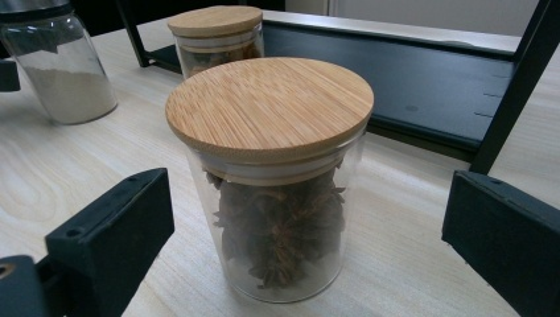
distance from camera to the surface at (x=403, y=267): 0.141 metres
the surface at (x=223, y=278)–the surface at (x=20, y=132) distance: 0.252 metres
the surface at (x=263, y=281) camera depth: 0.115 metres
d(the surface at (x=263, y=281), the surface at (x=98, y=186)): 0.145 metres
